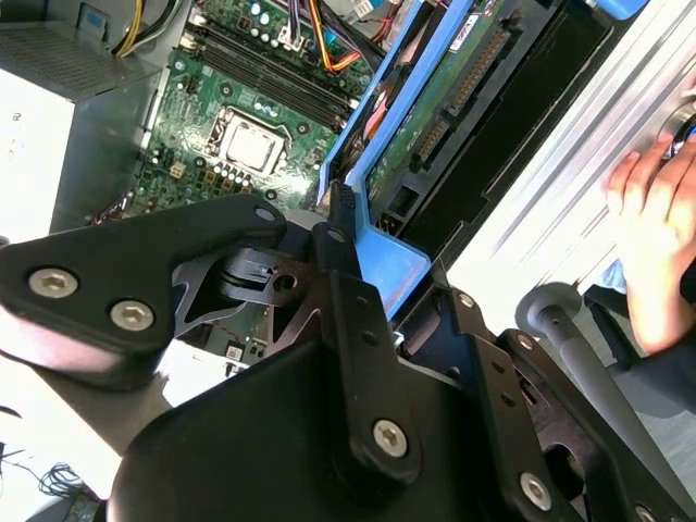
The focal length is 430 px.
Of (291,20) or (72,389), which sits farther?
(291,20)

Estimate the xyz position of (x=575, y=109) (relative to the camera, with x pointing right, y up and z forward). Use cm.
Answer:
(22.3, 14.5, 41.5)

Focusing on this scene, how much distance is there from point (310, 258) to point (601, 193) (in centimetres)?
45.9

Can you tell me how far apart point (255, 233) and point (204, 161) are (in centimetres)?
34.6

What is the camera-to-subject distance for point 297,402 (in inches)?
2.73

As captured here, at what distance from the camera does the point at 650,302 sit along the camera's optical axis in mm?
494

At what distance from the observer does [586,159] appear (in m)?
0.442

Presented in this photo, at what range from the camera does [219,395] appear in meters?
0.064

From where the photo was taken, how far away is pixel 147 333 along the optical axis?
6.5 centimetres

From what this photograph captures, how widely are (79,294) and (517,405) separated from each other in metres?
0.080

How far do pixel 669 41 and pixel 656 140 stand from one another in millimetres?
88

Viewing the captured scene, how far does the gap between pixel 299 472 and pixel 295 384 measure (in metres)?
0.016

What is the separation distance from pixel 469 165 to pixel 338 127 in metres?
0.273

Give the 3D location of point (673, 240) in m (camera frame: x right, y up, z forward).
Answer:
(0.323, 0.017, 0.421)

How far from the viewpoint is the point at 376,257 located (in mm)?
134

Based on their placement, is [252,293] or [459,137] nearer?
[252,293]

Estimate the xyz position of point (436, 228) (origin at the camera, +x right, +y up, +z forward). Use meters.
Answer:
(0.030, 0.010, 0.143)

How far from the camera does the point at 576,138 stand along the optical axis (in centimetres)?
43.1

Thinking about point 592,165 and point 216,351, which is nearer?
point 216,351

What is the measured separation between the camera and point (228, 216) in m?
0.100

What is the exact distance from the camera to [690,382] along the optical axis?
488 millimetres

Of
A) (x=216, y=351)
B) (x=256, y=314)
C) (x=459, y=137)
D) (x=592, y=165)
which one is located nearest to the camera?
(x=459, y=137)

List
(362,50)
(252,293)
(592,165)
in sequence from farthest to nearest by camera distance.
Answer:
(592,165), (362,50), (252,293)
